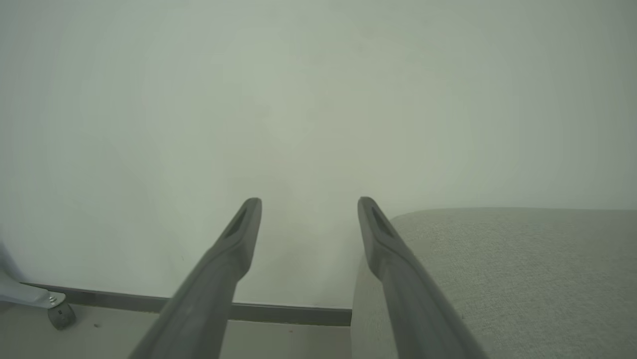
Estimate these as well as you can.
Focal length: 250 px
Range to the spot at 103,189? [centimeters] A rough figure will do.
The spot at 103,189 sits about 46 cm away.
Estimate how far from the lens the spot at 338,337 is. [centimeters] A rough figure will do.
Approximately 54 cm.
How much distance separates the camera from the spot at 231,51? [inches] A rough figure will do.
14 in or so.
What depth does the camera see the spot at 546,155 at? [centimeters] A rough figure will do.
It's about 37 cm away.
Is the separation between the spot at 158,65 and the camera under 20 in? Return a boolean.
True
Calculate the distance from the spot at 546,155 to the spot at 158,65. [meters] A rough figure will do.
Around 0.61 m.
